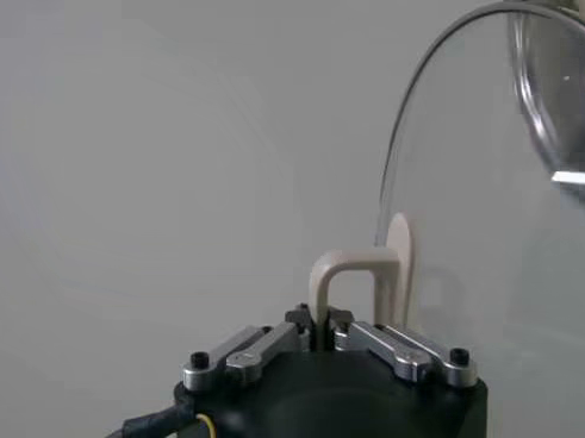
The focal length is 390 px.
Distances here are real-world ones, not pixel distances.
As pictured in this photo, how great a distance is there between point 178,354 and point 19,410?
0.352 m

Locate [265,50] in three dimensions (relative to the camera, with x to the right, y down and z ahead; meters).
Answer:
(-0.040, -0.247, 0.574)

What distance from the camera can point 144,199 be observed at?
647mm

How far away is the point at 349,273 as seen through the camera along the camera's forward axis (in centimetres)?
58.2

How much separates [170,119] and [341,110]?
0.891ft

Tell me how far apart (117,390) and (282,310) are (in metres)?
0.341

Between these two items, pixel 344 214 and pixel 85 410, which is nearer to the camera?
pixel 344 214

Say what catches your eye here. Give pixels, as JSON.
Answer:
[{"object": "cover", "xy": [531, 238]}]

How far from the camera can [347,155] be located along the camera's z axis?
558 mm

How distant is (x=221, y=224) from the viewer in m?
0.621

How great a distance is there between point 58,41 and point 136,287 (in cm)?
42.0

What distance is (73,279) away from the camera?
0.675 metres

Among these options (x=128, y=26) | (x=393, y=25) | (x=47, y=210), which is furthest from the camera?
(x=47, y=210)

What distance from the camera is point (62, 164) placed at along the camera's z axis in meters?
0.655

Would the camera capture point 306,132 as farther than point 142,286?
No

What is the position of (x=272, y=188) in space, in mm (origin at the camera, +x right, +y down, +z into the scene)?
(-30, -46, 592)

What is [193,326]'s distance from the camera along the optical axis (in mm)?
640

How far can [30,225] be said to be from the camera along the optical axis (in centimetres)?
68.0
